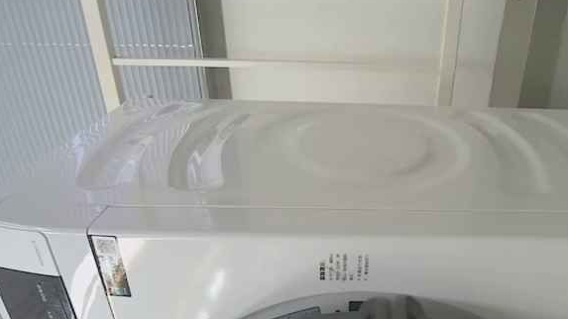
<question>Checking: how far is the spot at pixel (139, 276) from my camera right now? Answer in a sentence.</question>
<answer>The camera is 45.7 cm from the spot at pixel (139, 276).</answer>
<question>Please report the distance between the lens and the spot at pixel (263, 312). Answer in a sentence.</question>
<answer>The depth is 45.1 cm.</answer>
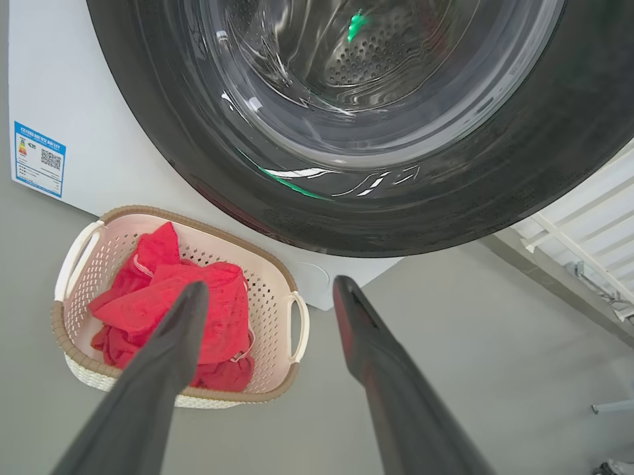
<question>Checking: how far is the spot at pixel (448, 305) from my camera right now? Answer in a sentence.</question>
<answer>The camera is 97.5 cm from the spot at pixel (448, 305).</answer>
<question>Please report the distance between the lens and the spot at pixel (462, 258). Answer in a sentence.</question>
<answer>The depth is 123.3 cm.</answer>
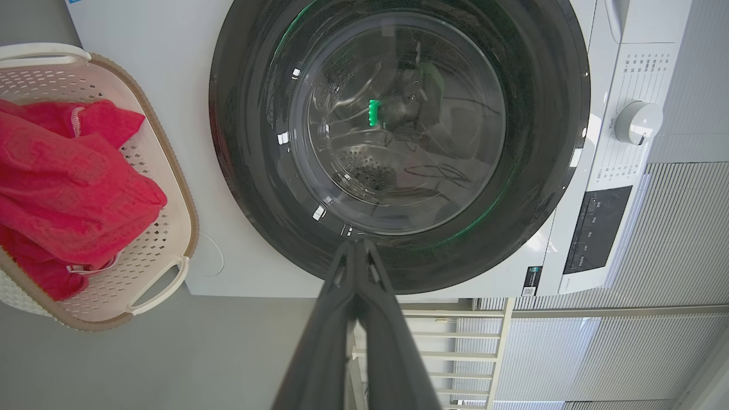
<question>Checking: how far is the spot at pixel (437, 69) from my camera right now? Answer in a sentence.</question>
<answer>The camera is 33.2 cm from the spot at pixel (437, 69).</answer>
<question>Please report the distance between the lens and the spot at pixel (298, 123). Answer in a sentence.</question>
<answer>The depth is 37.7 cm.</answer>
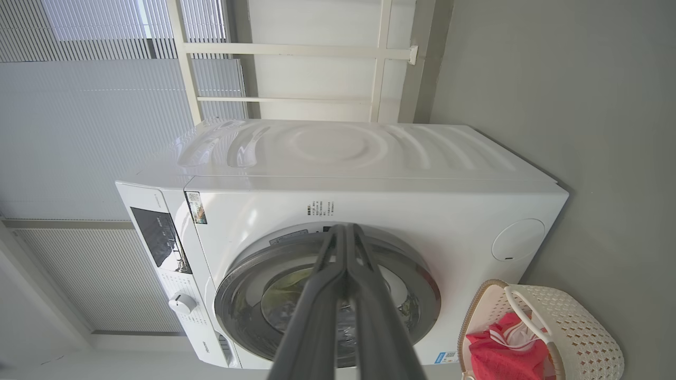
<question>Checking: how far is the spot at pixel (132, 131) from my camera right now? Answer in a sentence.</question>
<answer>The camera is 114.8 cm from the spot at pixel (132, 131).</answer>
<question>Please report the distance between the lens and the spot at pixel (590, 245). Answer in a sentence.</question>
<answer>The depth is 40.3 cm.</answer>
